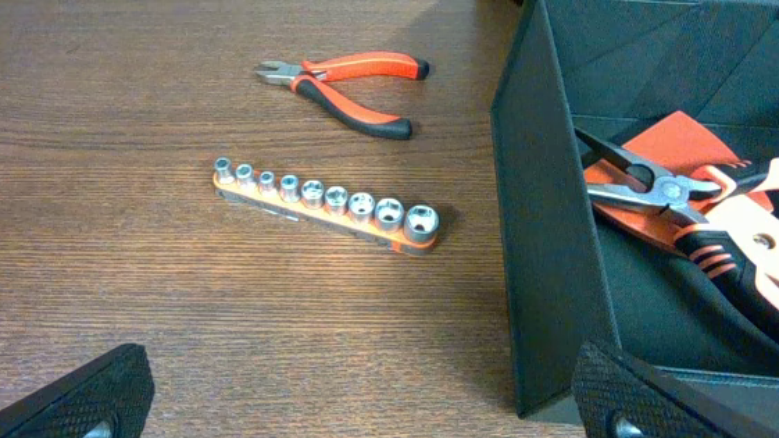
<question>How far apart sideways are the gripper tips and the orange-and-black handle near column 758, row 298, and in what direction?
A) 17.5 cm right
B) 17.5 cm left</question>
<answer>A)</answer>
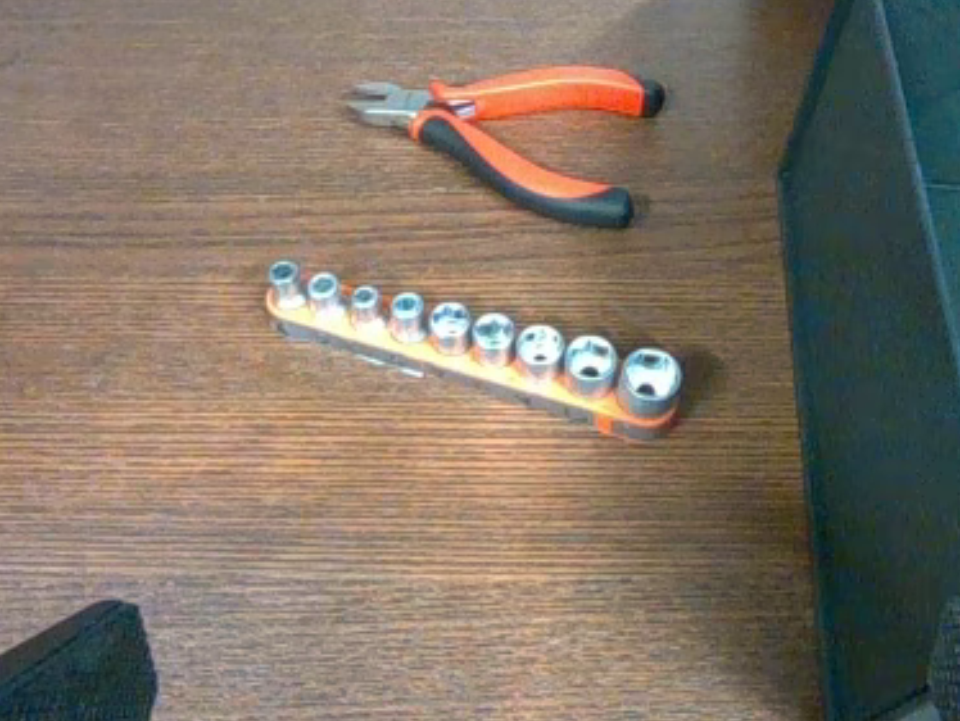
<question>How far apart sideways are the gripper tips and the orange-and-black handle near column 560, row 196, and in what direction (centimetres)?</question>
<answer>0.4 cm right.</answer>
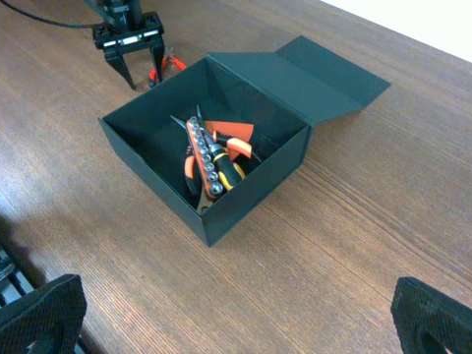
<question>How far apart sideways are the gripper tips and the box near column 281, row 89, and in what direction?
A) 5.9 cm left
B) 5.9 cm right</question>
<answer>B)</answer>
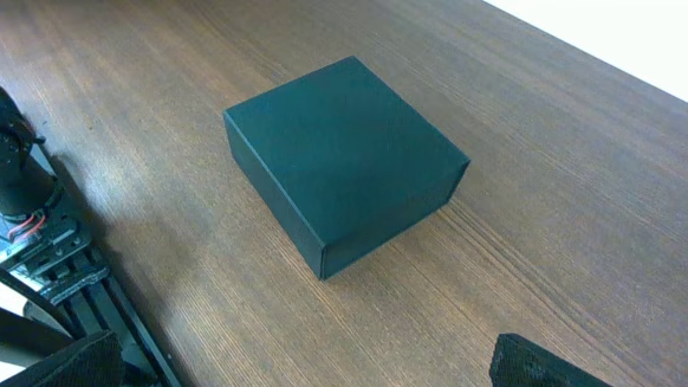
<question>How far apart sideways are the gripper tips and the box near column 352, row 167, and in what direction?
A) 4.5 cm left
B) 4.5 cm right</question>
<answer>B)</answer>
